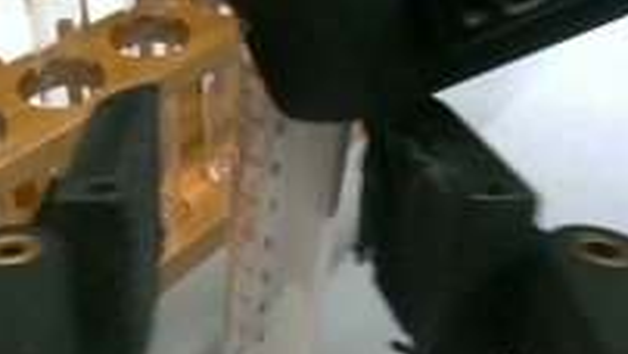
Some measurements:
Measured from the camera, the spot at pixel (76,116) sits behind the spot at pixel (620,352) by 94 mm.
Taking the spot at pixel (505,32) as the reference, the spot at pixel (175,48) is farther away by 109 mm.
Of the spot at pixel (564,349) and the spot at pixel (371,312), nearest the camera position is the spot at pixel (564,349).
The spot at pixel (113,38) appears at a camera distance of 181 mm.
